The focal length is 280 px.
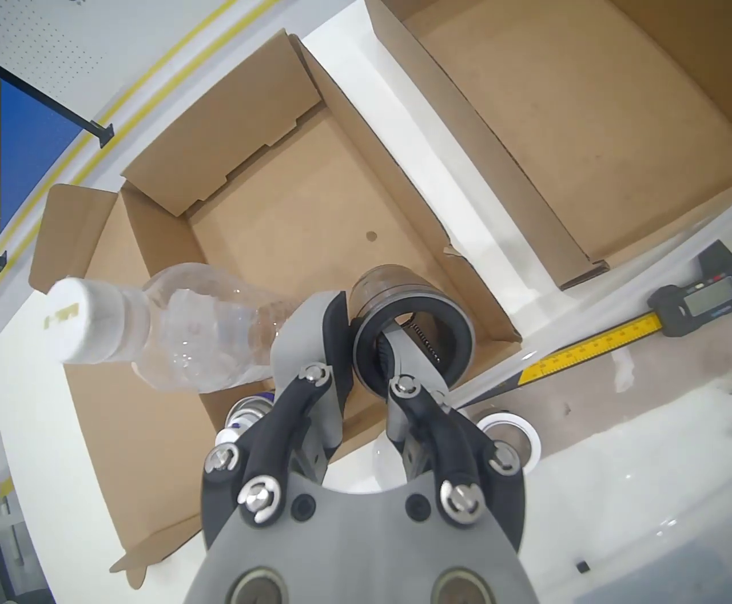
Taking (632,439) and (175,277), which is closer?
(175,277)

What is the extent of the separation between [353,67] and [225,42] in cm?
187.1

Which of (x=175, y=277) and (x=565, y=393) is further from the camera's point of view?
(x=565, y=393)

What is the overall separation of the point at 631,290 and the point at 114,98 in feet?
8.458

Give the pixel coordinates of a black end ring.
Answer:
[416, 336]

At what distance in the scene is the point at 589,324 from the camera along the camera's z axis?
4.87 inches

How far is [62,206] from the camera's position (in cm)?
24.6

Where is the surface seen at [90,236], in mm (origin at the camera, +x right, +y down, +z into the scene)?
(-292, -84, 279)

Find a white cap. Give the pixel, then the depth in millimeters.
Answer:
(88, 321), 83 millimeters

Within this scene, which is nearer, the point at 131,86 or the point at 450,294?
the point at 450,294

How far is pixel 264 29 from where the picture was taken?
136.6cm

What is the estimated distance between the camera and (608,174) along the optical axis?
20.6 centimetres

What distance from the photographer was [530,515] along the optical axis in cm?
19.9

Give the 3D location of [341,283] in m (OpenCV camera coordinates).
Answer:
(-0.018, -0.027, 0.255)

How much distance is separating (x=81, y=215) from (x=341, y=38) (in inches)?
13.09

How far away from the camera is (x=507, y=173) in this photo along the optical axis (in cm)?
18.1

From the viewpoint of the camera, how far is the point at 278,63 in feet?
0.758

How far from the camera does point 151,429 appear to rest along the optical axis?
24.8 cm

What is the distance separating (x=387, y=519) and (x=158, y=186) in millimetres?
347
